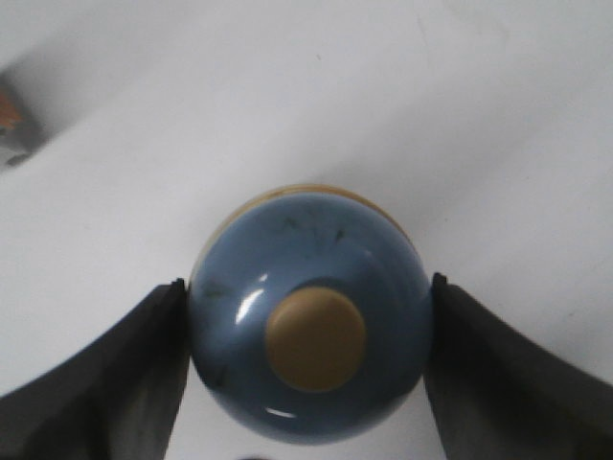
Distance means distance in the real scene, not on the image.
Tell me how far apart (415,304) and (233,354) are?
0.04 m

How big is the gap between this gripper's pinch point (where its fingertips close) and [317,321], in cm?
2.9

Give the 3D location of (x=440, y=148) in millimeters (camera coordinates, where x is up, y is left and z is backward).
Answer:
(26, -54, -193)

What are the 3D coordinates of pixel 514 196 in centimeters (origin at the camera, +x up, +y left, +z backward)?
(0.6, -8.4, -19.1)

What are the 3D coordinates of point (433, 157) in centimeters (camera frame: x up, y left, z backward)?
(2.2, -5.1, -19.3)

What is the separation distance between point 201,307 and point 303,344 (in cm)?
2.4

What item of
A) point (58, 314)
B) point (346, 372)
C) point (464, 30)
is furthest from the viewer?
point (464, 30)

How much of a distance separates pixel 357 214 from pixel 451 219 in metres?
0.10

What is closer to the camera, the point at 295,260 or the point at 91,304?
the point at 295,260

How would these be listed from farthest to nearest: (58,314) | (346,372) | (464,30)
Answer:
1. (464,30)
2. (58,314)
3. (346,372)

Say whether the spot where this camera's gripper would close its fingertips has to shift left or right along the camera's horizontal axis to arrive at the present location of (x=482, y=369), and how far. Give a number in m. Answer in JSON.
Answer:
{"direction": "right", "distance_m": 0.031}

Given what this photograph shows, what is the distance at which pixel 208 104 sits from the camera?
0.20 meters

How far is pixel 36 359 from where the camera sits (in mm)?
176

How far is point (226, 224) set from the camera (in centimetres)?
11.0

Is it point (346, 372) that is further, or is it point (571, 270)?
point (571, 270)

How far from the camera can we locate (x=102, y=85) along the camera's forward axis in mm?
195

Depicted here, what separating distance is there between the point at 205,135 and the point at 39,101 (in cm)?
6.9

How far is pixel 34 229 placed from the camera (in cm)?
18.4

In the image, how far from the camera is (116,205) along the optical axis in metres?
0.19

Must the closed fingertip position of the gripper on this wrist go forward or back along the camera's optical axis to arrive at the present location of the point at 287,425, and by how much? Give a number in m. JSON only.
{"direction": "back", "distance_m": 0.021}

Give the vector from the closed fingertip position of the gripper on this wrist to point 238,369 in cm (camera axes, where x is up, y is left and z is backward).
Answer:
(0.2, 1.3, 2.3)

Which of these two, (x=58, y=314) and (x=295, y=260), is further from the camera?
(x=58, y=314)

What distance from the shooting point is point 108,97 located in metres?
0.19

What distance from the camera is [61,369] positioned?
0.248ft

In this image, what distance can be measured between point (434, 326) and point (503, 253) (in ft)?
0.32

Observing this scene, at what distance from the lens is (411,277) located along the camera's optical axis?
0.10 metres

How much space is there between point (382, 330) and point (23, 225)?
6.07 inches
